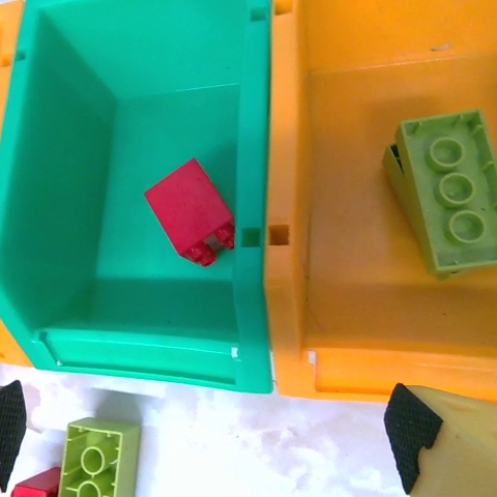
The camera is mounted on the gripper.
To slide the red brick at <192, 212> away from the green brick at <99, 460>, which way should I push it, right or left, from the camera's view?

Right

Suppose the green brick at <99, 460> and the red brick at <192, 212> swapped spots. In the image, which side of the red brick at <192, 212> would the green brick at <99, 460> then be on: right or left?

Right

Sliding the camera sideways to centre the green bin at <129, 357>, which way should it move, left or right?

Left

